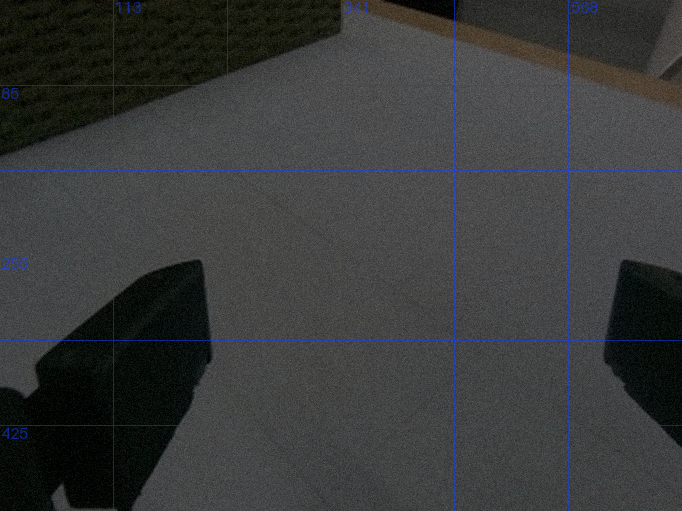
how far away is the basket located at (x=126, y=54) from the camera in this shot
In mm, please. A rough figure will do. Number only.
374
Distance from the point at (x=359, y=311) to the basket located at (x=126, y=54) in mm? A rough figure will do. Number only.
296
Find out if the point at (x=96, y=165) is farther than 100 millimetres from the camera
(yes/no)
yes
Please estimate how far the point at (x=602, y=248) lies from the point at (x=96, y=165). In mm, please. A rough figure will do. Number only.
337
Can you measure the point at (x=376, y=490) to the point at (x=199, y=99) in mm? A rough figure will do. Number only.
350
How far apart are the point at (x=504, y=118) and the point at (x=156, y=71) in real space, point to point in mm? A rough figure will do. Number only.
289
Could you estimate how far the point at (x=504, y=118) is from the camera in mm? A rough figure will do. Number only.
359
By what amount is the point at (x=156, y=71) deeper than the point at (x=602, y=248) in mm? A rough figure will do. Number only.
144
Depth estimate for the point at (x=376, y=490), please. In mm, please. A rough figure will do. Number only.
170
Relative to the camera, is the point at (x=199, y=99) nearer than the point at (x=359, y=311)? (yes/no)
no
